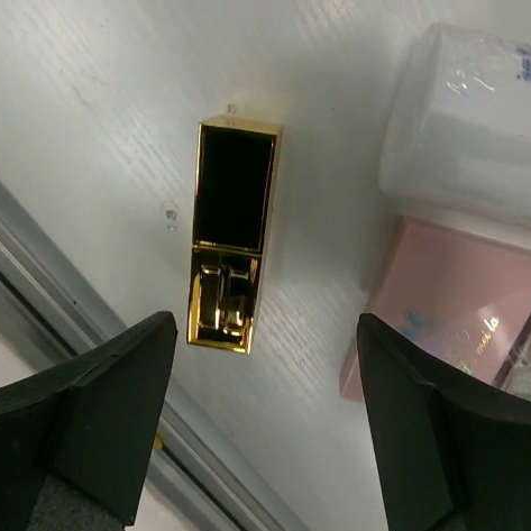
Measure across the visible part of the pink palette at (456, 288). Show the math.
True size ≈ 5.4 cm
Edges: (389, 254), (523, 323)
Apparent size = √((523 - 389)² + (323 - 254)²) = 151 px
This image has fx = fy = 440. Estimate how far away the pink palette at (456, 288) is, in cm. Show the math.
Depth = focal length × true size / apparent size = 440 × 5.4 / 151 = 15.7 cm
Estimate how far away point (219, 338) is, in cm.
14.8
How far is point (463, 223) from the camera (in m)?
0.148
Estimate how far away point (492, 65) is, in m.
0.097
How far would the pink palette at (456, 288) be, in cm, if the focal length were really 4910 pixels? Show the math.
Depth = focal length × true size / apparent size = 4910 × 5.4 / 151 = 175.6 cm
